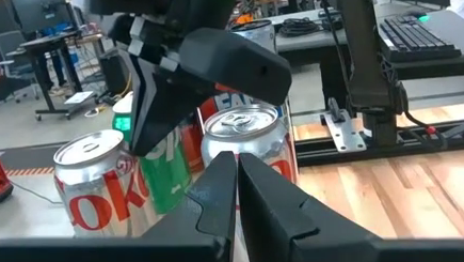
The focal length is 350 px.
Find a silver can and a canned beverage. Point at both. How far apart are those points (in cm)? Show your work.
Silver can: at (100, 184), depth ≈ 24.4 cm
Canned beverage: at (193, 125), depth ≈ 42.4 cm
Offset in the image plane ≈ 6.7 cm
Depth offset = 42.4 - 24.4 = 18.0 cm
Total distance = √(offset in the image plane² + depth offset²) = √(6.7² + 18.0²) = 19.2 cm
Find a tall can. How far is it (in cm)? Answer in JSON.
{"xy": [245, 129], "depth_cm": 22.6}
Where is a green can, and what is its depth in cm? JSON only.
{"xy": [164, 162], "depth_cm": 33.9}
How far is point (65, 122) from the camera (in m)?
3.932
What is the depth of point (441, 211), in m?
0.478
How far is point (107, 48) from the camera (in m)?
4.498
